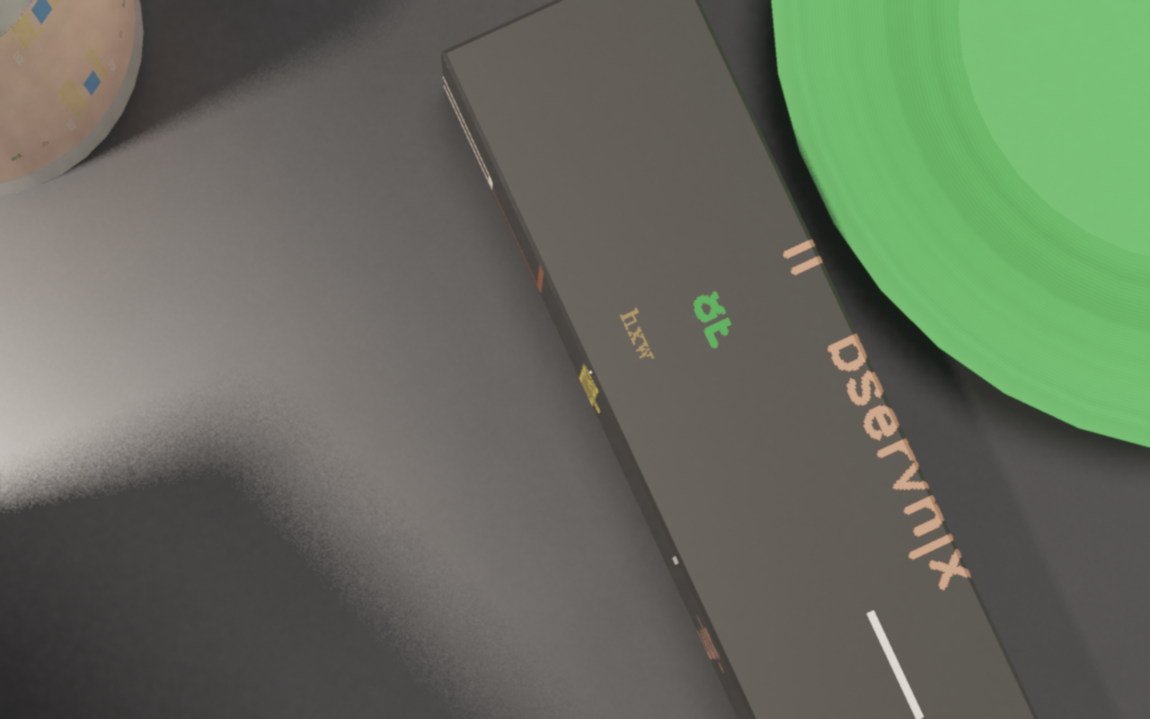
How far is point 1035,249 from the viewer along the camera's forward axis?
63.1 centimetres

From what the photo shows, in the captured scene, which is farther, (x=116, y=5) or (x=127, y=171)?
(x=127, y=171)

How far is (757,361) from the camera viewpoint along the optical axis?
59.9 cm

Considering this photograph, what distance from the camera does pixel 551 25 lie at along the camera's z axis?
60.3cm

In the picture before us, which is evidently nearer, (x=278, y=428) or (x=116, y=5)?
(x=116, y=5)

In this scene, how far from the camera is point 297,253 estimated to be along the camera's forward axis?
636 millimetres

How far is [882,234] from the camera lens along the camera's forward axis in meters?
0.62

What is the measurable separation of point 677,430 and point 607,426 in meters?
0.02

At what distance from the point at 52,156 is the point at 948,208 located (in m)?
0.17

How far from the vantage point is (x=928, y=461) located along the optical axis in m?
0.64

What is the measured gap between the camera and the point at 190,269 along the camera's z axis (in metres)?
0.64

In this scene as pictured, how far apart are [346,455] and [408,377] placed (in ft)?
0.06

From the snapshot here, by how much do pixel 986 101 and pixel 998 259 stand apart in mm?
32

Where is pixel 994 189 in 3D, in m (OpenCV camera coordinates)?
(0.079, -0.032, 0.633)

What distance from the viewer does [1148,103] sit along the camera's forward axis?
0.64 metres

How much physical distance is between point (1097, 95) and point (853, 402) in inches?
3.39

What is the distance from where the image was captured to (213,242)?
0.64 meters

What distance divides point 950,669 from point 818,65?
115 mm

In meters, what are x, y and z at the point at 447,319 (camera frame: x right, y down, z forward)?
(-0.024, -0.008, 0.636)

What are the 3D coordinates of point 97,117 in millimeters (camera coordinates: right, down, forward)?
(-88, -45, 619)

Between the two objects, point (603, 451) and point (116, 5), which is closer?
point (116, 5)
